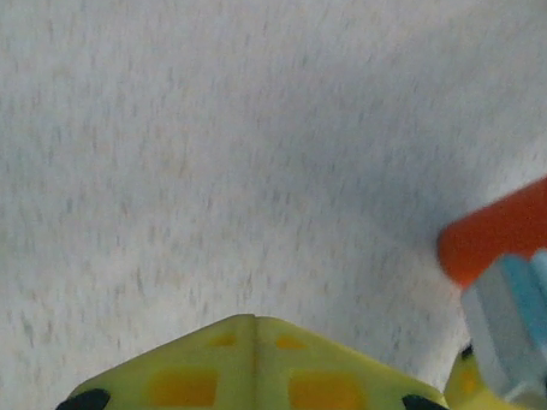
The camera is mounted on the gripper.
From the camera's point of view, is point <445, 205> or point <265, 321> farther away?
Options: point <265, 321> | point <445, 205>
point <445, 205>

How much further from the lens than point <192, 209> is point <344, 16>?
Options: 21.3 centimetres | 12.2 centimetres
12.2 centimetres

am i right that point <263, 194> is further from camera than point <73, 374>
Options: No | Yes
Yes

How far into the scene is point <43, 324>, counting from the camera?
Options: 21.7 centimetres | 47.6 centimetres
21.7 centimetres

In three-dimensional space, how far apart are point <192, 209> and point <73, 374>?
Options: 10.3 centimetres | 6.1 centimetres
10.3 centimetres

Judging from the image, how far is point <445, 205> from point <43, 324>?
Options: 27.4 centimetres | 48.5 centimetres | 15.5 centimetres | 8.7 centimetres
27.4 centimetres

what is distance between point <263, 194> and point <265, 321>
Options: 51.5 centimetres | 13.2 centimetres | 32.7 centimetres | 20.7 centimetres
20.7 centimetres

